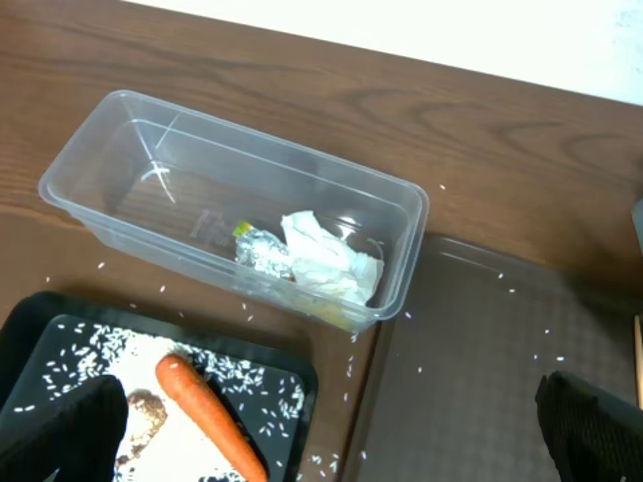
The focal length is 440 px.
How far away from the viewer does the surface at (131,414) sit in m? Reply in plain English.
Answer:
The z-distance from the camera to the surface at (131,414) is 0.364 meters.
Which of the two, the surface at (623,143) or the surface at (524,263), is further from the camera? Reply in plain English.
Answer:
Of the surface at (623,143) and the surface at (524,263), the one farther from the camera is the surface at (623,143).
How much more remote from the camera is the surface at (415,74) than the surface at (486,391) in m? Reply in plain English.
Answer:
Behind the surface at (486,391), at a greater camera distance, sits the surface at (415,74), by 0.184 meters.
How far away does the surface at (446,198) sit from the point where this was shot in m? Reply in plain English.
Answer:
The distance between the lens and the surface at (446,198) is 0.507 meters.
